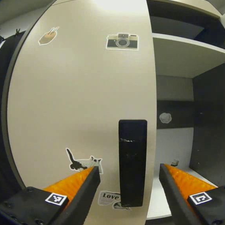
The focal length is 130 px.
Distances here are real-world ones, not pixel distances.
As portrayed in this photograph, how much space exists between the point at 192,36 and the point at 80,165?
2.069 ft

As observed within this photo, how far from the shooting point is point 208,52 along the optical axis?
223 millimetres

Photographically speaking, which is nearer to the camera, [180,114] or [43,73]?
[43,73]

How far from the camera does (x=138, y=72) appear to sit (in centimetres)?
16.6

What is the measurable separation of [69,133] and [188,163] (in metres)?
0.557

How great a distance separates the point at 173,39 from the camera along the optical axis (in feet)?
0.683

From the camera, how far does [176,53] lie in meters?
0.272

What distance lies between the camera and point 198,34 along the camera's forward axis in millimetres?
329

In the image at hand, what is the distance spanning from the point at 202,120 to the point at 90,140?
436 millimetres

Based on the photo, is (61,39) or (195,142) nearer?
(61,39)

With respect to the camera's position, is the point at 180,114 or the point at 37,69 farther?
the point at 180,114

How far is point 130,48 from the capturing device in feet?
0.551

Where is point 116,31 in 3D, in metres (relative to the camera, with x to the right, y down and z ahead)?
(0.001, -0.155, 0.171)

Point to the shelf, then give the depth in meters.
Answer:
[188,54], 0.264 meters

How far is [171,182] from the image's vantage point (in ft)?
0.314

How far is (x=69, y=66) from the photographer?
17.1cm

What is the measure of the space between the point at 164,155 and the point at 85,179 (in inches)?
18.18

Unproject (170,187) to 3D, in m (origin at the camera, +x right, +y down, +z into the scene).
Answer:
(0.051, 0.080, 0.088)
